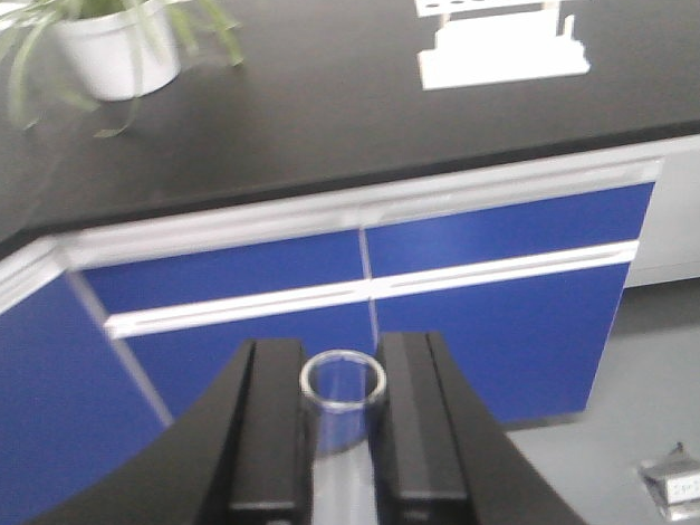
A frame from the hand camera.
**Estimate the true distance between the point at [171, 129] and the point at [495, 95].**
43.8 cm.

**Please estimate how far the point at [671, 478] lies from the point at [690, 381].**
29.5 cm.

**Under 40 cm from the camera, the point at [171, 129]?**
No.

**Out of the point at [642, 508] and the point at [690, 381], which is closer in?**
The point at [642, 508].

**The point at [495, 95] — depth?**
71.3 cm.

